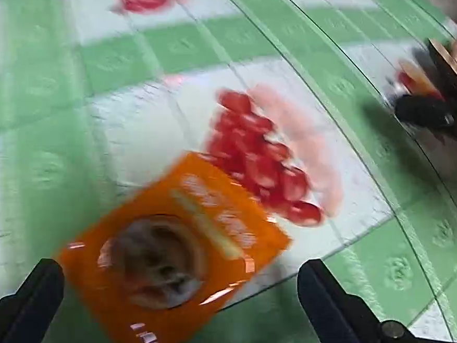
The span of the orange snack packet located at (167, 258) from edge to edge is 62mm.
